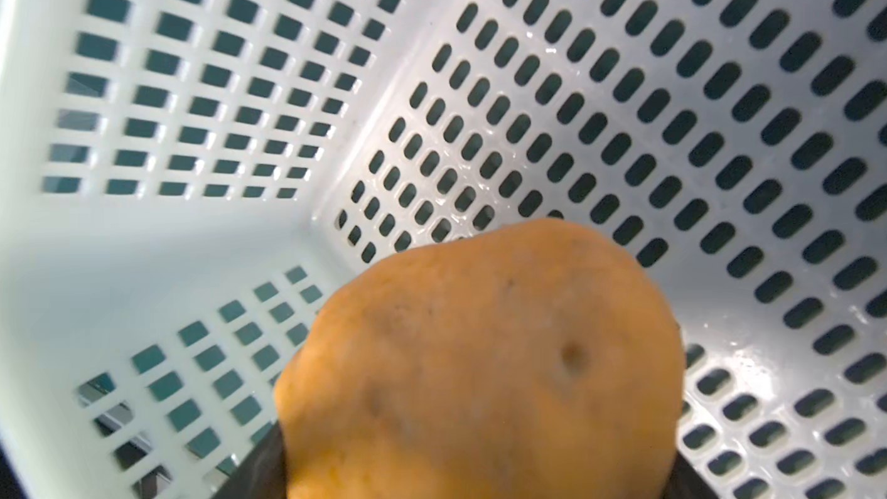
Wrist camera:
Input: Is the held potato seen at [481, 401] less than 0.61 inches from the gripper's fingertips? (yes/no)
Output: No.
